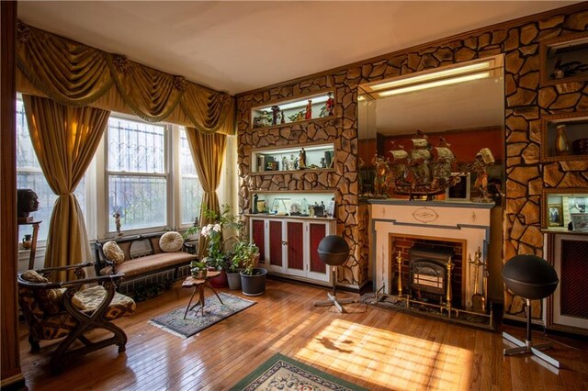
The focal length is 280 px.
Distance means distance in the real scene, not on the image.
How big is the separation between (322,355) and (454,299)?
75.5 inches

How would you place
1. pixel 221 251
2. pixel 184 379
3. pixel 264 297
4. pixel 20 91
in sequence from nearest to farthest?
pixel 184 379 → pixel 20 91 → pixel 264 297 → pixel 221 251

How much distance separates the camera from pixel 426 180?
3.42m

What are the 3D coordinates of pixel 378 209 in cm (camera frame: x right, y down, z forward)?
(110, 19, 364)

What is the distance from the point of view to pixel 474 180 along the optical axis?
320 cm

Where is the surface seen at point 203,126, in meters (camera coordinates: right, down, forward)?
(-1.44, -1.10, 4.40)

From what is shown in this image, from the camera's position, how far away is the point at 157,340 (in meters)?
2.60

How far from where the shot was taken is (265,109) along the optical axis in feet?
15.7

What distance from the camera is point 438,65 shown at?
3.17 metres

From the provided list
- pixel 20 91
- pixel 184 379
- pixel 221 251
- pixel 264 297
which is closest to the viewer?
pixel 184 379

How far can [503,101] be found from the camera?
298 centimetres

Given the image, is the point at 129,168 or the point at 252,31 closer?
the point at 252,31

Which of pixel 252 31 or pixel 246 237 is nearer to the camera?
pixel 252 31

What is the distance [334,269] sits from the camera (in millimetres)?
3439

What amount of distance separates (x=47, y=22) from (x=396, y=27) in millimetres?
3467

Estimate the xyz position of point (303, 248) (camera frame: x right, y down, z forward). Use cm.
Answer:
(14, 78, 409)

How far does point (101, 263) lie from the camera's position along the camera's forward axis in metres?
3.40

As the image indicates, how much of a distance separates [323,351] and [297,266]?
1791 millimetres

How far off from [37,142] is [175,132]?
6.01 ft

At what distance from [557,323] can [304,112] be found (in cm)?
389

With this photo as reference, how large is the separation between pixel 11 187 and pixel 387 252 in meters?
3.68

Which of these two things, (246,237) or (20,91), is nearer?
(20,91)

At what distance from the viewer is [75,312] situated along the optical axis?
2234mm
